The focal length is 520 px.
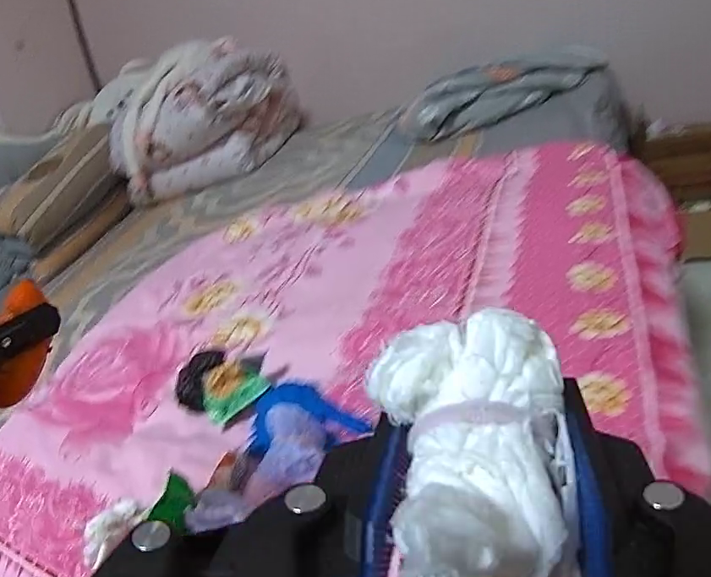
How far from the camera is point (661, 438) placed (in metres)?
0.34

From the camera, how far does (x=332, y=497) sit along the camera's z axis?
3.24 inches

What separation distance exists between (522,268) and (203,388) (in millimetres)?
388

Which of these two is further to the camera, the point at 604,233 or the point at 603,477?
the point at 604,233

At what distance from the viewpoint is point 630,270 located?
0.52 metres

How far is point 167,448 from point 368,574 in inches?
20.72

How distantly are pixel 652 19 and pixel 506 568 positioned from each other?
1782 millimetres

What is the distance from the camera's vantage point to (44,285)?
5.283ft

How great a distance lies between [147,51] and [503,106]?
1.80 metres

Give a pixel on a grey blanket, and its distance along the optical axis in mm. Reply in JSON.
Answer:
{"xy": [505, 89], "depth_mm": 1267}

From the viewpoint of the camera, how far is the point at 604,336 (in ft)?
1.44

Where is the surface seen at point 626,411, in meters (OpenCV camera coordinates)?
(0.213, 0.103, 0.368)

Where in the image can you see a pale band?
(463, 415)

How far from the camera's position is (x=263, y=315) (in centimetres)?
70.4

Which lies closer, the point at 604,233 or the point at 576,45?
the point at 604,233

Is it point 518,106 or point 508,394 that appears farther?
point 518,106

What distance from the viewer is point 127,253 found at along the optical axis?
149.7 cm

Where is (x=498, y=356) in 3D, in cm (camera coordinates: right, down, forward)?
(2.8, 1.3, 9.8)

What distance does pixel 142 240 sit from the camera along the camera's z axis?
154.1cm
